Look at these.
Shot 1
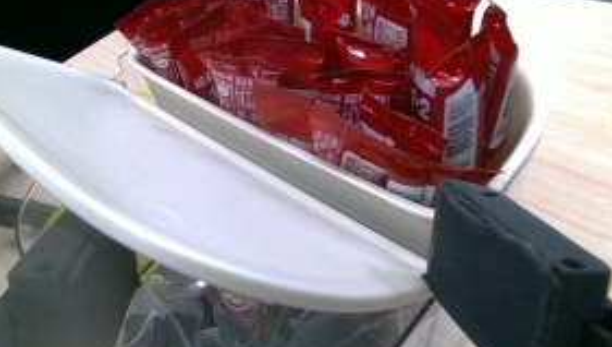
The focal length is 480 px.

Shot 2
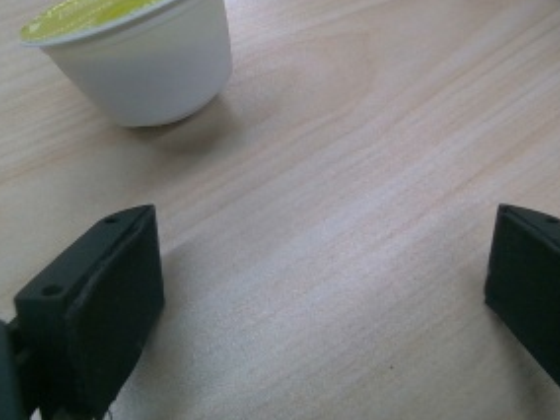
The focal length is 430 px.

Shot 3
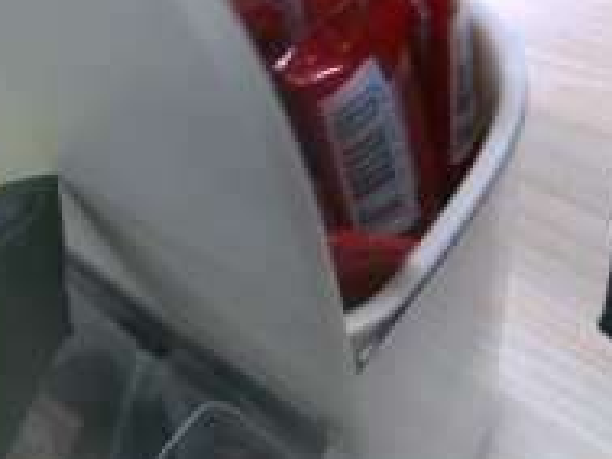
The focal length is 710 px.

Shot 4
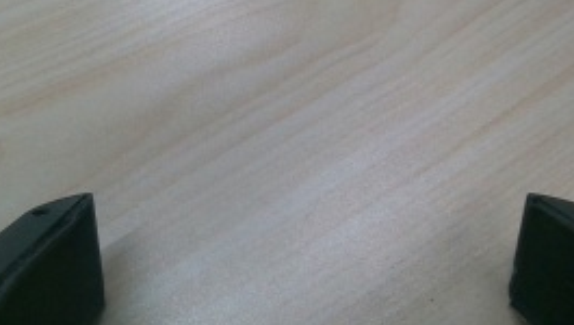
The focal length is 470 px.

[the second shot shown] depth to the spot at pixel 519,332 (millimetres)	83
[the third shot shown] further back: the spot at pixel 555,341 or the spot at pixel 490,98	spot at pixel 555,341
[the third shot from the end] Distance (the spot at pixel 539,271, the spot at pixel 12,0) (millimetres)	192
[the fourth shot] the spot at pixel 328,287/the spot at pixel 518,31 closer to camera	spot at pixel 328,287
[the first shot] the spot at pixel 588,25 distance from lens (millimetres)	402
